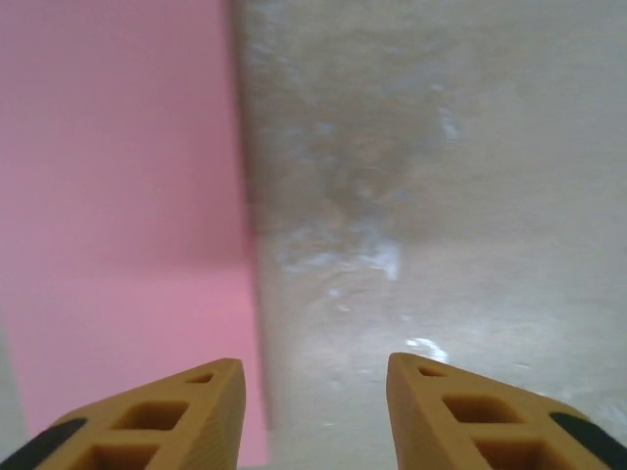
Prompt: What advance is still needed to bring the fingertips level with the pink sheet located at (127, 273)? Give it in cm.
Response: 5.0

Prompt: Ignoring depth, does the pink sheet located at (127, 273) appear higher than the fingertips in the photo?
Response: yes

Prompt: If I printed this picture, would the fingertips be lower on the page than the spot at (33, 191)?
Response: yes

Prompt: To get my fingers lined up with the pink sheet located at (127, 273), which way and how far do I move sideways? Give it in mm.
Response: left by 69

